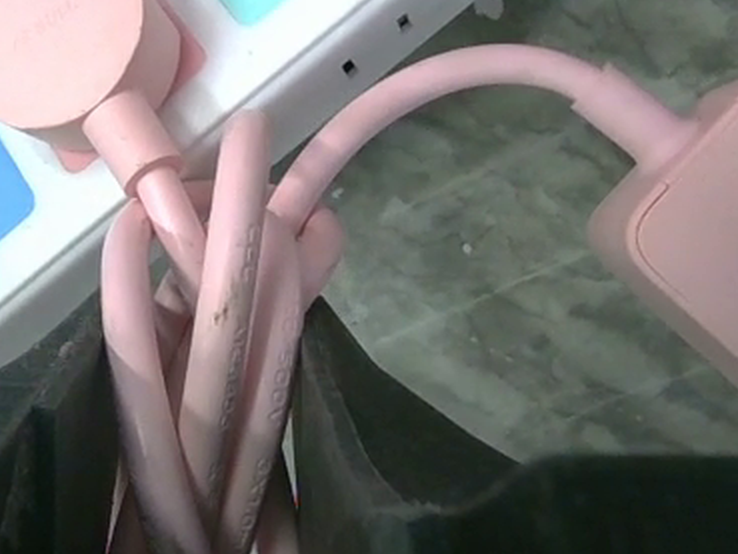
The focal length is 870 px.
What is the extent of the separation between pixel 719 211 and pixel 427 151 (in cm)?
8.9

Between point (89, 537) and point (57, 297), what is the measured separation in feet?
0.248

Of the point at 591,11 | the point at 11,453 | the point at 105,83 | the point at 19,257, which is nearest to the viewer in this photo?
the point at 11,453

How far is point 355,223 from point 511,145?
1.76 inches

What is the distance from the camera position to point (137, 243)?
0.410ft

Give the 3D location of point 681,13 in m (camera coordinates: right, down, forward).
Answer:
(0.071, -0.061, 0.207)

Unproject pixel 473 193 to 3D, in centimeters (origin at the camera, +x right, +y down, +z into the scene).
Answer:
(2.5, -2.2, 22.4)

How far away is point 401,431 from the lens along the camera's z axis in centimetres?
8.8

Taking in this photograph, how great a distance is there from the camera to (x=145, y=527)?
109mm

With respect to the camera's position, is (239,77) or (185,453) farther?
(239,77)

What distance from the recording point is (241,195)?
0.116 meters

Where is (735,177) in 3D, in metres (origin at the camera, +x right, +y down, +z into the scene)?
(0.059, -0.017, 0.149)

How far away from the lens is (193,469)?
11.3 centimetres

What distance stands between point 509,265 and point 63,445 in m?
0.158

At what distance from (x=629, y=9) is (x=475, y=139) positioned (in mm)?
46

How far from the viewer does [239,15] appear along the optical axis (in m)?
0.150

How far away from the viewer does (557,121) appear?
0.710 ft

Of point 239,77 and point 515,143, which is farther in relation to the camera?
point 515,143

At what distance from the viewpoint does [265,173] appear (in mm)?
120

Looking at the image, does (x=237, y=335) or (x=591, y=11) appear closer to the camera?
(x=237, y=335)

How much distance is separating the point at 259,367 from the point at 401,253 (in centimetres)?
11.6

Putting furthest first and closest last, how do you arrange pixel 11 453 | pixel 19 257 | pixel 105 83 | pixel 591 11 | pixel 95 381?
pixel 591 11
pixel 19 257
pixel 105 83
pixel 95 381
pixel 11 453

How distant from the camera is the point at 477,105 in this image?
0.723 ft
